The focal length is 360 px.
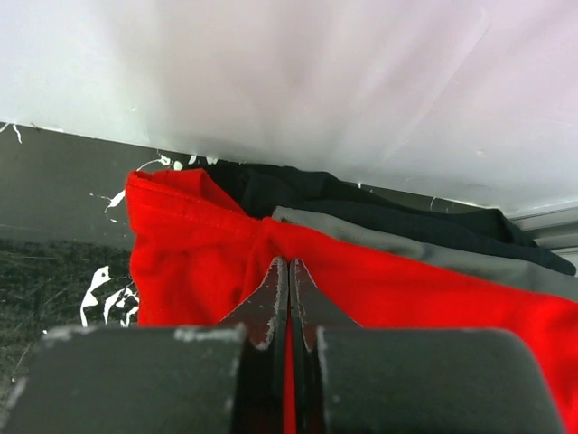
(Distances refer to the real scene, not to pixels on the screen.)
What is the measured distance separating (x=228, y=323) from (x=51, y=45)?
115mm

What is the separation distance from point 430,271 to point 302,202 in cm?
7.8

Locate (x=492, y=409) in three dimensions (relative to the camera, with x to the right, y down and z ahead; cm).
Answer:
(1.7, 1.6, 3.0)

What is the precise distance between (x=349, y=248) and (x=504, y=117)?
87 millimetres

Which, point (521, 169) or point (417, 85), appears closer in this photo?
point (417, 85)

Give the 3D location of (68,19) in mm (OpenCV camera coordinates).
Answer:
(-70, -62, 109)

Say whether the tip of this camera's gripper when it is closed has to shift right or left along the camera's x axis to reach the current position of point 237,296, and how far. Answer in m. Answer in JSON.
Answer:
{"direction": "left", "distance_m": 0.023}

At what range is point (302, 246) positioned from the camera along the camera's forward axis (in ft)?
0.544

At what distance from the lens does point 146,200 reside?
156 mm

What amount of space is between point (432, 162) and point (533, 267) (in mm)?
95

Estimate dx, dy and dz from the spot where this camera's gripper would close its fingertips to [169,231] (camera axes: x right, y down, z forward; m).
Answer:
(-0.054, -0.014, 0.011)

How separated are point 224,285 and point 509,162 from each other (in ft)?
0.536

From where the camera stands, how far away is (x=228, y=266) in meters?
0.161

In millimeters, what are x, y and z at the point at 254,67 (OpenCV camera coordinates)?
(-14, -55, 126)

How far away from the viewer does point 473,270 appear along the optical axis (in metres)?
0.211

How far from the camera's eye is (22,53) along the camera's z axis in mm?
127

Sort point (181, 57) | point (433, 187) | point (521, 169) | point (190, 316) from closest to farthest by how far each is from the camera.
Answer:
point (181, 57) < point (190, 316) < point (521, 169) < point (433, 187)

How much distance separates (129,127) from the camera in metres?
0.181

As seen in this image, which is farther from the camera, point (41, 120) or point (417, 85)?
point (41, 120)

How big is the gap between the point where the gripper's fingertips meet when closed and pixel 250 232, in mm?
27

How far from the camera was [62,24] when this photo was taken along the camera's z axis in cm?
11.1

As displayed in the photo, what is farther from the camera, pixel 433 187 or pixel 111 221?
pixel 433 187

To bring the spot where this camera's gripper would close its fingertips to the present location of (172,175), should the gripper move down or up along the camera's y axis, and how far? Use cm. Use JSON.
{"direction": "up", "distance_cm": 4.1}

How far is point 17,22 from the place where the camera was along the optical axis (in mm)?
112

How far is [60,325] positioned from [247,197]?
0.114 m

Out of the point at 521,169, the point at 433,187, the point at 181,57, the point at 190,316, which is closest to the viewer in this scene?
the point at 181,57

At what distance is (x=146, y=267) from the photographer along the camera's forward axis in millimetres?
156
